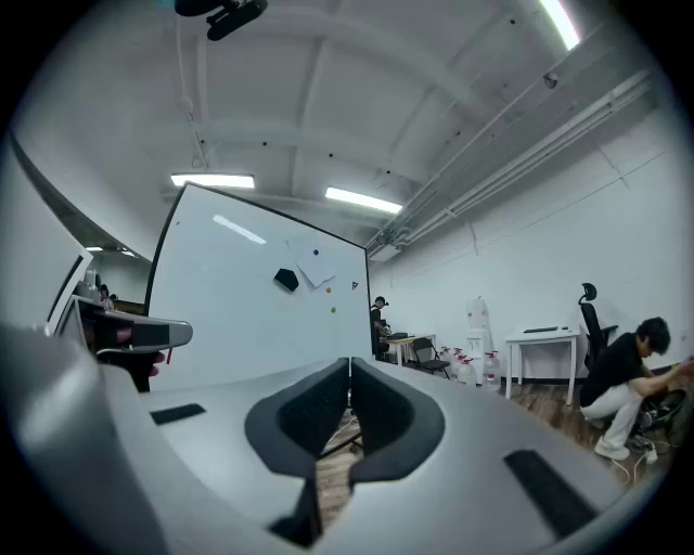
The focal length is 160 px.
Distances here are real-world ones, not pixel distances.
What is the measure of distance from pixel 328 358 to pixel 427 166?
345.0 cm

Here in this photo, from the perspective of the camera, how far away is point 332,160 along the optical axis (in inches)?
99.29

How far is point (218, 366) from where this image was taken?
481mm

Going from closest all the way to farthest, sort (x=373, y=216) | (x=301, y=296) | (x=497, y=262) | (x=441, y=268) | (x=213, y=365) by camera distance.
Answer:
(x=213, y=365) → (x=301, y=296) → (x=497, y=262) → (x=441, y=268) → (x=373, y=216)

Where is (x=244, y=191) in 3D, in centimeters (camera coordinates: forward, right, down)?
(281.2, -222.2, -179.4)

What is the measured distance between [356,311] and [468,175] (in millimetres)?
3362

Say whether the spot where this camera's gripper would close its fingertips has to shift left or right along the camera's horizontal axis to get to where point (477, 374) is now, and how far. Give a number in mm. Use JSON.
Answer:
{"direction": "right", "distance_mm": 1854}

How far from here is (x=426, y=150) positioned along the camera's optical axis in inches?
89.50

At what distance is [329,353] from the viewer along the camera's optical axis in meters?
0.866

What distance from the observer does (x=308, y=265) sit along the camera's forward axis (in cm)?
89.2

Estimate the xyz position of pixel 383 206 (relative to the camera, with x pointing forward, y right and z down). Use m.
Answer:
(2.448, 0.501, -1.129)

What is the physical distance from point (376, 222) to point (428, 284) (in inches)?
75.76

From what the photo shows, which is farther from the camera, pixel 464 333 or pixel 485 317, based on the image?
pixel 464 333

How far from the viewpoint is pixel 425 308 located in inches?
139.01

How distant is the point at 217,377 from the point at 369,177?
3.458m

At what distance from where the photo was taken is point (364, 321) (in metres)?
1.141

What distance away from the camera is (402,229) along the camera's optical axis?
3.555 meters

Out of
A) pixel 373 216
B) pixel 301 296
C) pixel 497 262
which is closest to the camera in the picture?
pixel 301 296

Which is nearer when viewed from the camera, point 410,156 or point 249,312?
point 249,312

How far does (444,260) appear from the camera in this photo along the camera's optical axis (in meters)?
3.164

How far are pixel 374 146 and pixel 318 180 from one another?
1.236m

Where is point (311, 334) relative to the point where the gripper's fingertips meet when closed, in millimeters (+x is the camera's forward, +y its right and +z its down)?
(714, -202, 245)

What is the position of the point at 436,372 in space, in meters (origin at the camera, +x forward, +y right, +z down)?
(2.568, 1.555, 1.740)

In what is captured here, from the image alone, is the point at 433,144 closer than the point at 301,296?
No

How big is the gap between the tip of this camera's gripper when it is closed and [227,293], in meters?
0.686

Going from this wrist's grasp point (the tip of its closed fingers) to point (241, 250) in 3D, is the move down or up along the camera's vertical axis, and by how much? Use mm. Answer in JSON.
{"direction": "up", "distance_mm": 173}

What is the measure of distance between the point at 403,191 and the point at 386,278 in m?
2.689
